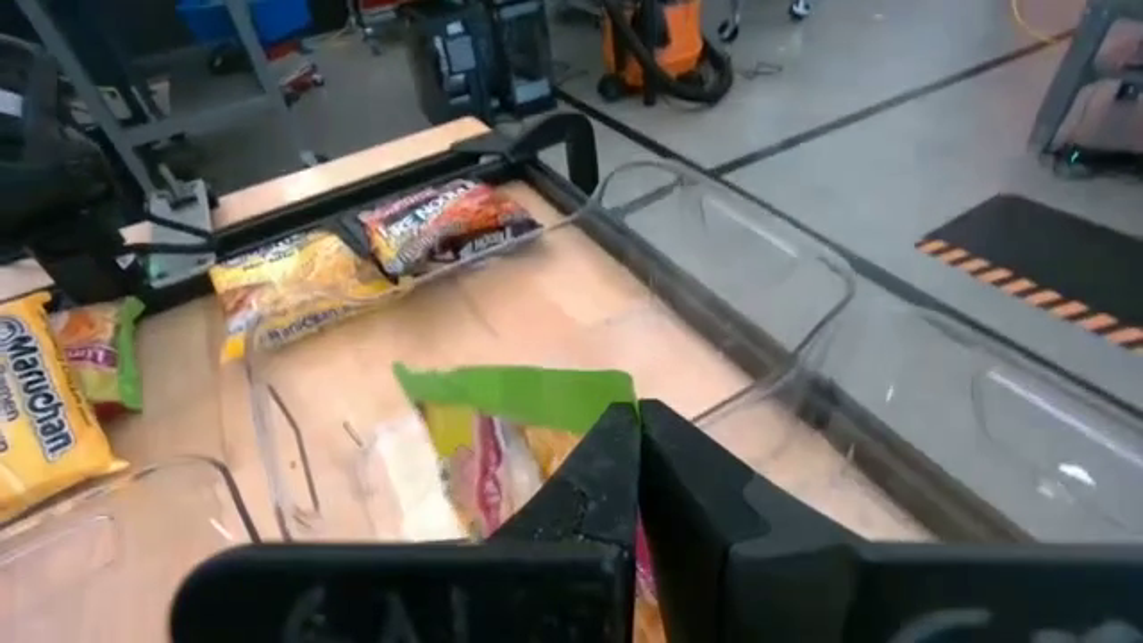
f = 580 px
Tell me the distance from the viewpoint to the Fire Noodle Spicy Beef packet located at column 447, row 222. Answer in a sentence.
It's roughly 0.451 m from the lens.
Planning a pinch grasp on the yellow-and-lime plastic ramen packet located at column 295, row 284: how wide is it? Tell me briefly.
Roughly 0.105 m.
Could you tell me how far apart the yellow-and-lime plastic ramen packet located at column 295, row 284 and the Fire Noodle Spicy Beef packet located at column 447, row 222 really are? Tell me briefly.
~0.120 m
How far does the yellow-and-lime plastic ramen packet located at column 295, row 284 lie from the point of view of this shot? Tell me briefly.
Somewhere near 0.420 m.
